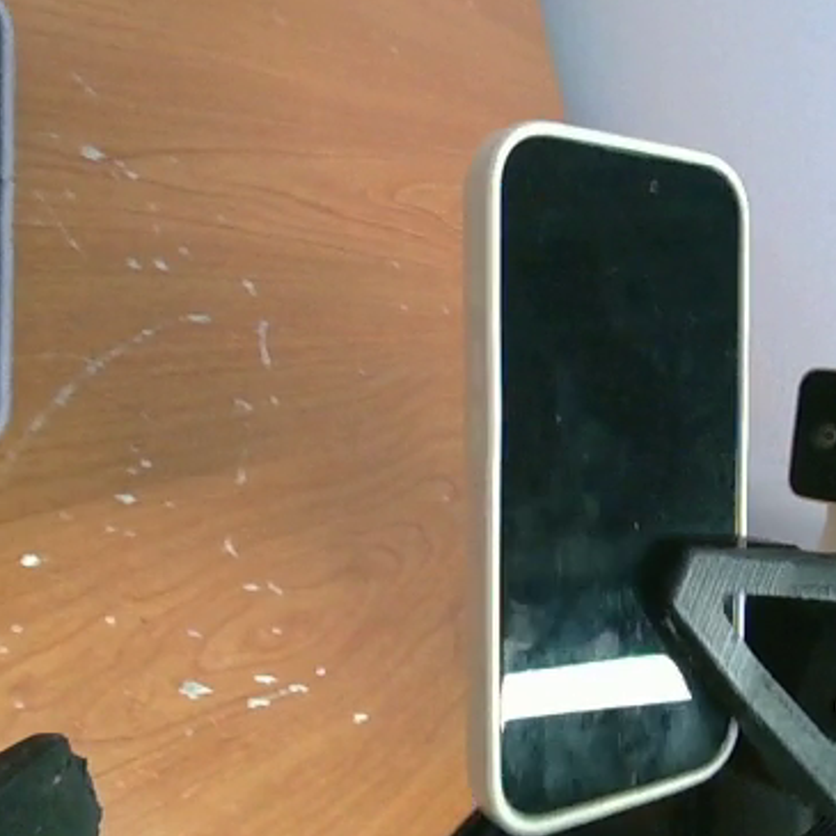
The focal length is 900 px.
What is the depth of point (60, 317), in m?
0.294
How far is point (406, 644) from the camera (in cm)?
42.5
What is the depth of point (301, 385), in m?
0.392
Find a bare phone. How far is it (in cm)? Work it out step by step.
Position in the image: (608, 241)
Edge pixels: (606, 133), (606, 814)
Size in the image = 814 - 133 = 681 px
Real size: about 14.6 cm
Depth = focal length * real size / size in the image = 900 * 14.6 / 681 = 19.3 cm
